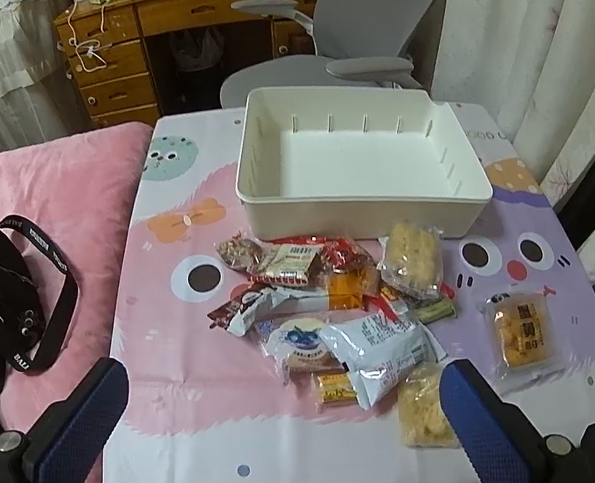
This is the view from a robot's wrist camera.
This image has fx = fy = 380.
Please verify whether the lens is less than 1000 millimetres from the empty white bin at column 360, row 161. If it isn't there, say NOT_FOUND. yes
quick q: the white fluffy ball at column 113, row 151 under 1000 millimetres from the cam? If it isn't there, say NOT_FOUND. NOT_FOUND
Locate a yellow puff packet with one point. If it isn't there, say NOT_FOUND. column 422, row 408
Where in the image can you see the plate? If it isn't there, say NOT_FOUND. NOT_FOUND
Find a cartoon cloth and give the pixel. If it isn't there, say NOT_FOUND. column 184, row 410
How far is point column 20, row 408 from me, looking through this camera in millimeters? No need to be exact. Write numbers in words. four hundred fifty-three millimetres
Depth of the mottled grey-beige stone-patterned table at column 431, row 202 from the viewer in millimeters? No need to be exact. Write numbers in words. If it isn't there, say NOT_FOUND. NOT_FOUND
Nearer to camera: point column 310, row 437, or point column 284, row 9? point column 310, row 437
